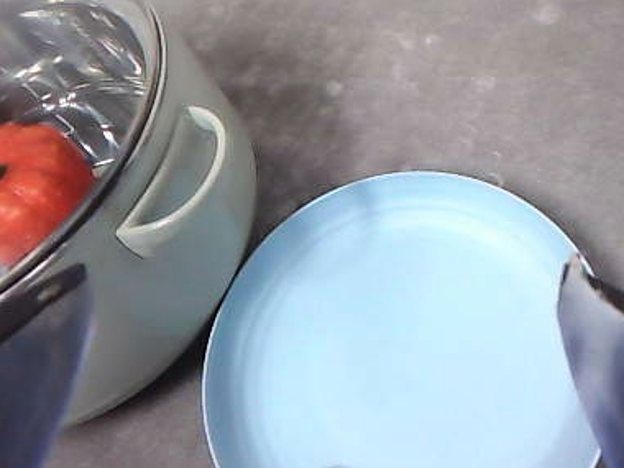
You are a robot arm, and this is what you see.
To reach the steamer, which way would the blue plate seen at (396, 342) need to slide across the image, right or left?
Left.
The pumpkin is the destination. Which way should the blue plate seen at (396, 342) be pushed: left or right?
Left.
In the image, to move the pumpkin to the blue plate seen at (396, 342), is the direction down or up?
Down.
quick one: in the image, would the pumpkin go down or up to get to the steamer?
Down.
